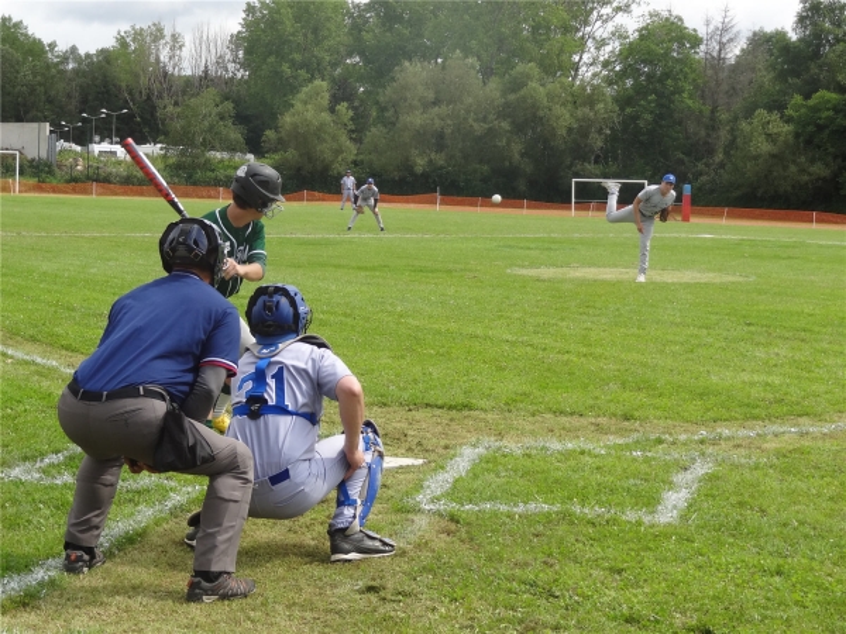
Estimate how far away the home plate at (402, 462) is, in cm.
720.7
